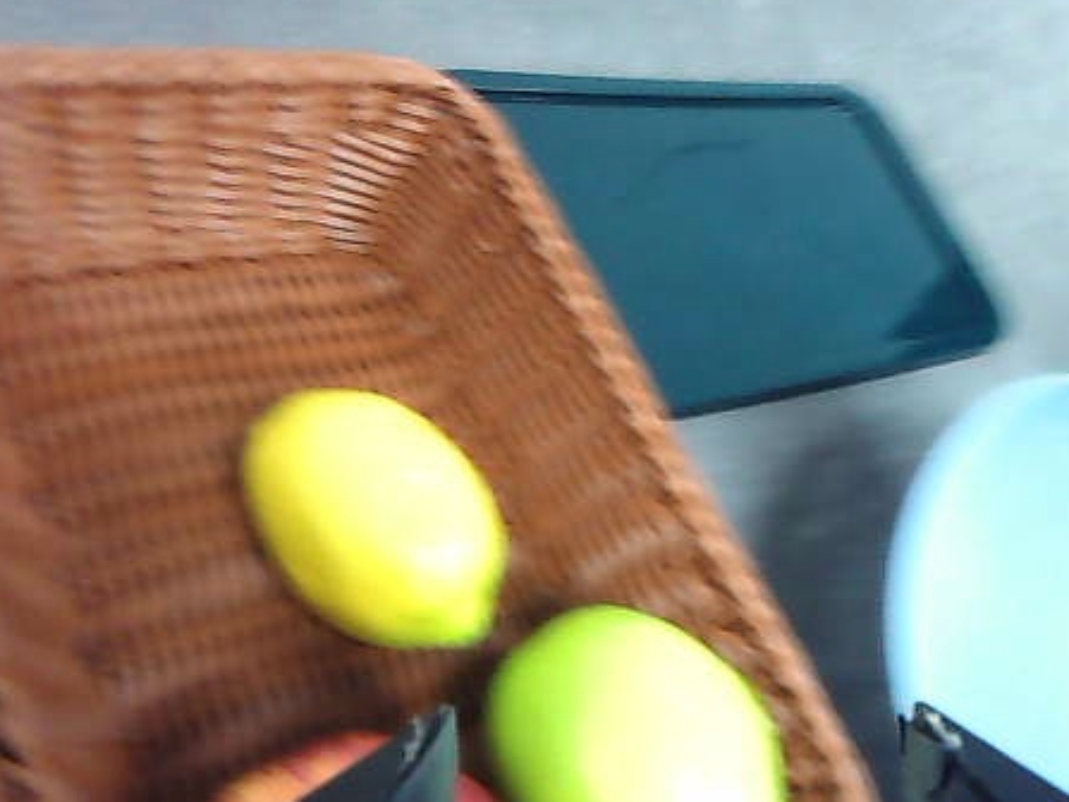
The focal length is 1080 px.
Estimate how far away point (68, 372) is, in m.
0.310
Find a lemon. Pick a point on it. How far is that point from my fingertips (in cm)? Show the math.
Where the fingertips would meet: pixel (682, 743), depth ≈ 13.3 cm
Lemon: pixel (374, 515), depth ≈ 27.7 cm
Forward = object depth - fingertip depth = 27.7 - 13.3 = 14.4 cm
Right of the fingertips ≈ -7.9 cm
Down from the fingertips ≈ -2.9 cm
Distance = sqrt(forward^2 + right^2 + down^2) = sqrt(14.4^2 + (-7.9)^2 + (-2.9)^2) = 16.7 cm
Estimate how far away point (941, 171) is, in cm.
59.2
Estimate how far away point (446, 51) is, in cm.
45.3
